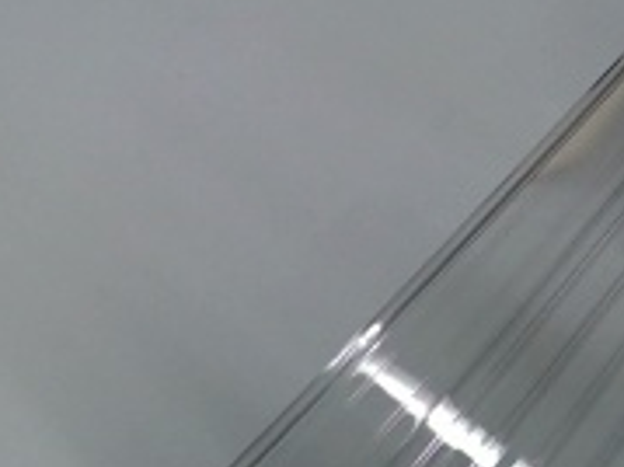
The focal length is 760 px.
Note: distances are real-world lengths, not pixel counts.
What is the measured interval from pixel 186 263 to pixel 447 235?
0.251 ft

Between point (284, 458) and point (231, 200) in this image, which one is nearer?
point (284, 458)

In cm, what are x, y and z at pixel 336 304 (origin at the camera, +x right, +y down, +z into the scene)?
(0.6, 1.9, 21.4)

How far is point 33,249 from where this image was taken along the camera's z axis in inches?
9.06

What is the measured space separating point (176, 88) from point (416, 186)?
0.09 metres

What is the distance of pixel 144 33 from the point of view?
282 mm

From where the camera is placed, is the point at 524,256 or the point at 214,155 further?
the point at 214,155

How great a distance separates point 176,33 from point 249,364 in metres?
0.14

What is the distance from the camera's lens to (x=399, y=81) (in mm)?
260

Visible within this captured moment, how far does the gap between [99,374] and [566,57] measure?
7.15 inches

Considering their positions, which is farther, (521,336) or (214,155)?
(214,155)

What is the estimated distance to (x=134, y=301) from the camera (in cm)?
21.8

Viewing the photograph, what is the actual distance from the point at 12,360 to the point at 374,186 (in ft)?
0.39

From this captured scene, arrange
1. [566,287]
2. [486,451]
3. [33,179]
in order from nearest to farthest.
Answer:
[486,451] → [566,287] → [33,179]

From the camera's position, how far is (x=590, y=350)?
0.20m

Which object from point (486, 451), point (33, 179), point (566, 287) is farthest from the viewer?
point (33, 179)

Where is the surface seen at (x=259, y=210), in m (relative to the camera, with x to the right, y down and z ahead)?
(-0.017, -0.007, 0.233)

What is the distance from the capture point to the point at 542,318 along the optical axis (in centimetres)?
20.9

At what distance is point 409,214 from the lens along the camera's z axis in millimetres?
230

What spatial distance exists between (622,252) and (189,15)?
0.17 m

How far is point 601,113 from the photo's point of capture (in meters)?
0.25

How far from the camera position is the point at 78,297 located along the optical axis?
21.9 centimetres

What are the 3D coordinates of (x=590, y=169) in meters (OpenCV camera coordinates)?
(0.082, -0.020, 0.235)
